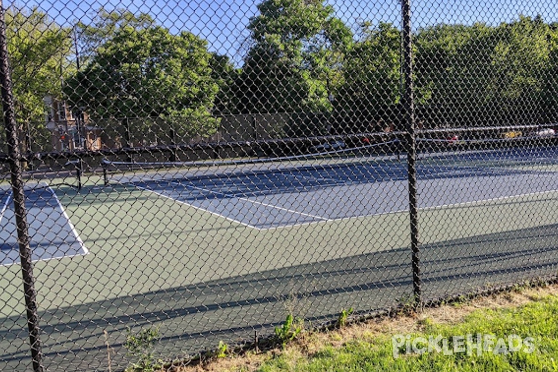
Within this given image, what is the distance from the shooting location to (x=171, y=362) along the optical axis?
3.17 meters

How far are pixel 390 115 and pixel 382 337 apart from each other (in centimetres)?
680

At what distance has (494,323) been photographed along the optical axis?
3.41 metres

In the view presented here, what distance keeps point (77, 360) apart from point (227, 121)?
15.1m

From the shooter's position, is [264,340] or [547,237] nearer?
[264,340]

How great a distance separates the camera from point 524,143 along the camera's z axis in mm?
12565

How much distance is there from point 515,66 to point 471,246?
7.81 m

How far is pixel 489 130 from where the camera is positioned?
429cm

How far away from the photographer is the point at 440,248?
5.94 m

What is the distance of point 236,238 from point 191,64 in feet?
19.8

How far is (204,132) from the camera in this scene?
17699mm

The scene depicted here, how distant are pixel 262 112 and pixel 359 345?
56.0 ft

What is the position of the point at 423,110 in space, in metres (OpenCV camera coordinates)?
(4.46, -2.34, 14.57)

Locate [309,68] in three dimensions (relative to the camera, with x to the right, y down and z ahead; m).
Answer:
(0.79, -3.03, 12.17)

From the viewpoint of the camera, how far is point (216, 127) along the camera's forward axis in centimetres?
1620

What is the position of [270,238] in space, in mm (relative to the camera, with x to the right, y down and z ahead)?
(-130, 766, 6847)

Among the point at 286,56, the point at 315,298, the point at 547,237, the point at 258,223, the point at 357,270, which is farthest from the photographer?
the point at 286,56

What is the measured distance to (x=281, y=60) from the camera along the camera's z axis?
8703 millimetres

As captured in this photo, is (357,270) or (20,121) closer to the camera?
(357,270)

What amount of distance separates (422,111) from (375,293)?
421 inches

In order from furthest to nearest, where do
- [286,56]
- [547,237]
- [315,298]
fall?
1. [286,56]
2. [547,237]
3. [315,298]

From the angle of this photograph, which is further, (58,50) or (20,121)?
(20,121)

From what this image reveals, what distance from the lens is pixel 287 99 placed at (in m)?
15.5
